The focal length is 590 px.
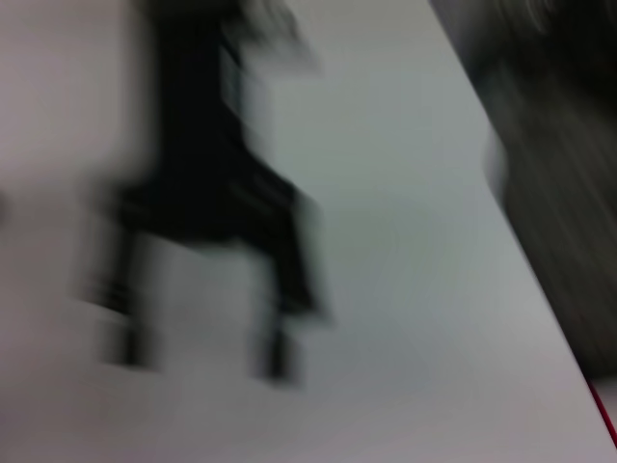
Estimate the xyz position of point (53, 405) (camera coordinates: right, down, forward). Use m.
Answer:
(-0.141, 0.097, 0.337)

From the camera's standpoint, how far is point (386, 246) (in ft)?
1.340

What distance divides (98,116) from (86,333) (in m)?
0.188

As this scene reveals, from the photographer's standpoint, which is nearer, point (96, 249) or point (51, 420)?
point (51, 420)

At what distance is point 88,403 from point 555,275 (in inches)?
47.36

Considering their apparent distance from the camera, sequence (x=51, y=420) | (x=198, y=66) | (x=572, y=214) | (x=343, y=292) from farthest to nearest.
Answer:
(x=572, y=214) > (x=343, y=292) > (x=51, y=420) > (x=198, y=66)

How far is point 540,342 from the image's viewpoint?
0.371m

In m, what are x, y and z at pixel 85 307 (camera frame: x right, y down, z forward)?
(-0.137, 0.045, 0.374)

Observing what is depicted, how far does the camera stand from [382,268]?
398 mm

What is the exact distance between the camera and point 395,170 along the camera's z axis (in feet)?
1.470

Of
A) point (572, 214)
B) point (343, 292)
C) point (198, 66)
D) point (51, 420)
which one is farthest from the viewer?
point (572, 214)

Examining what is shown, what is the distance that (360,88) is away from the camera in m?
0.497

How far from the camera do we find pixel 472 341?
0.369 m

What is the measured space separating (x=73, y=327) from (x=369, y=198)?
219 millimetres

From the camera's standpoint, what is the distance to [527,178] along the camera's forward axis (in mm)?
1499

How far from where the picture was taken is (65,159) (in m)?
0.441

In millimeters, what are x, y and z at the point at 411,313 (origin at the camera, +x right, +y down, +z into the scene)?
(70, 50, 379)

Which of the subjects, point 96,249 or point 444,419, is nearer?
point 444,419

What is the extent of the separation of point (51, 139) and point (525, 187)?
50.31 inches

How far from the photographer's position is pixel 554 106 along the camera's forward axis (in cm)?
151.8

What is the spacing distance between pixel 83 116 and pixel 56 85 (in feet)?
0.146

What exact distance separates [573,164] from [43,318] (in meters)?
1.464
